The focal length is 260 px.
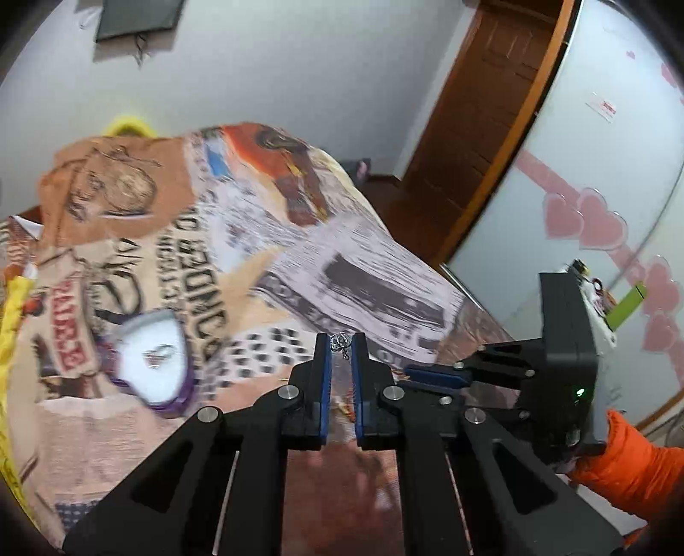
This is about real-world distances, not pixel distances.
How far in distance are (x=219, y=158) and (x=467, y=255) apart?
1.190m

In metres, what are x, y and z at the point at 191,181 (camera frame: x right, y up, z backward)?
(-0.359, 0.223, -0.519)

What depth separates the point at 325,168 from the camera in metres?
0.656

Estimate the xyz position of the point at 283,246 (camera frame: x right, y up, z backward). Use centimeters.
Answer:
(-7.6, 3.7, -32.8)

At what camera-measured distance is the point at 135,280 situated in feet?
0.796

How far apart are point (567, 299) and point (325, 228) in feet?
1.181

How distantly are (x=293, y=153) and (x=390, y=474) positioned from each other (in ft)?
2.303

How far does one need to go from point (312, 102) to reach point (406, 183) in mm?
1139

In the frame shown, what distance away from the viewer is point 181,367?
0.186 m

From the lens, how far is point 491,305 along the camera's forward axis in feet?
3.848

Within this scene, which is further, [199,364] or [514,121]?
[514,121]

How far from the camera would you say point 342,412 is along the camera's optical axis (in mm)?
192

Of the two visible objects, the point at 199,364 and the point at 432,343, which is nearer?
the point at 199,364

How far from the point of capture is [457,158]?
169.8 centimetres

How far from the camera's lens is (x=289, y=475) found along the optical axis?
5.48 inches

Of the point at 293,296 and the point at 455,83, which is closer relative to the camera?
the point at 293,296

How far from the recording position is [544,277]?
0.133 metres
